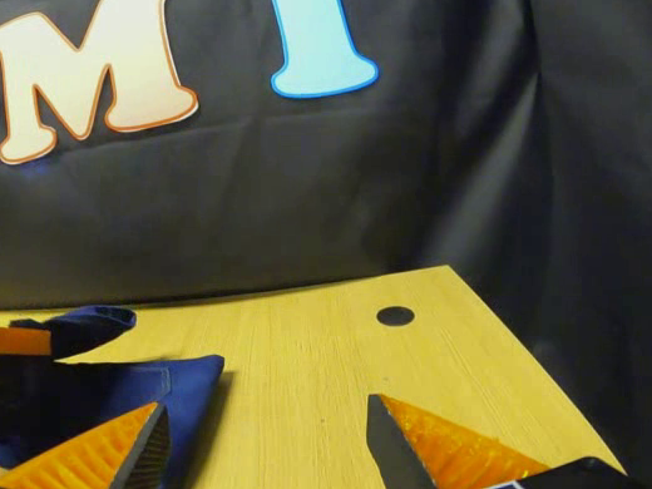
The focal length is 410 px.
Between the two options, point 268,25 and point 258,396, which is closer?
point 258,396

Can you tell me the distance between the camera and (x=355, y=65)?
57.4 cm

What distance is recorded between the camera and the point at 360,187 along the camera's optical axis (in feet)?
2.142

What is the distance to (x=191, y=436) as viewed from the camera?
13.40 inches

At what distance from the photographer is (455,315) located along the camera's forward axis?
56.1cm

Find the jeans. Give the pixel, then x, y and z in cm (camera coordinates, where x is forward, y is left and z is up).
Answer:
[161,389], at (40.3, 18.3, -19.2)

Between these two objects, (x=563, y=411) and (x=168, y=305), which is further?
(x=168, y=305)

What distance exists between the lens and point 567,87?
0.583 meters

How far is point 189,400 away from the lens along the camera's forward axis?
15.25 inches

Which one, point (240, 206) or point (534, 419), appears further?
point (240, 206)

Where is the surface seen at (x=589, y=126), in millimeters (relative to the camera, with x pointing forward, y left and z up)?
(568, -478, 227)

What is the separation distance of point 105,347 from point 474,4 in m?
0.932

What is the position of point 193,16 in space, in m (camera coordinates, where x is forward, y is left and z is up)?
(0.524, 0.198, 0.420)

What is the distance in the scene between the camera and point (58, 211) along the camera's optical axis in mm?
579

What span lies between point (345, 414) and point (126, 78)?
62.8cm

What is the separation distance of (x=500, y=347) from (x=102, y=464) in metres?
0.485

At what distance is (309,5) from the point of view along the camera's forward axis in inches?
21.16

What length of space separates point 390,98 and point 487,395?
0.501 m
